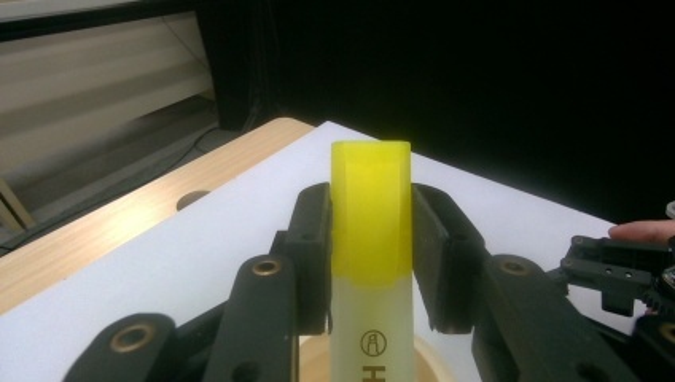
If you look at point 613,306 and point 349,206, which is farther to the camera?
point 613,306

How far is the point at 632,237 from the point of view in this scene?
23.8 centimetres

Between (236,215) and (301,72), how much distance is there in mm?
949

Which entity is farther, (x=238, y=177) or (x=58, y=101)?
(x=58, y=101)

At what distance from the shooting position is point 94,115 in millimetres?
1326

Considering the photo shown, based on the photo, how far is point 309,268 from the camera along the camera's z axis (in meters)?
0.071

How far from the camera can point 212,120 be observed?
6.167 feet

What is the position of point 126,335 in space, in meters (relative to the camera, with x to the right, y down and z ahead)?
(-0.034, 0.024, 0.056)

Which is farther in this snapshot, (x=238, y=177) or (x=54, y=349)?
(x=238, y=177)

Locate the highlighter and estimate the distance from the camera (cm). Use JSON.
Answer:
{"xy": [371, 215], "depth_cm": 8.5}

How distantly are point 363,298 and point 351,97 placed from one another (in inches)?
40.74

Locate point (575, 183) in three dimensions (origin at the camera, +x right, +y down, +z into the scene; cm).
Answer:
(50.9, -1.4, 72.7)

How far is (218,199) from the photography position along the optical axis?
0.411m

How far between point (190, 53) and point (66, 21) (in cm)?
49.1

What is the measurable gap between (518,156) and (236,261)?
69.6cm

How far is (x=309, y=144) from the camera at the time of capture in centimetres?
51.4

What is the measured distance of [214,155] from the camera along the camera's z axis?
20.47 inches

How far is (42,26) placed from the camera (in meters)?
1.083
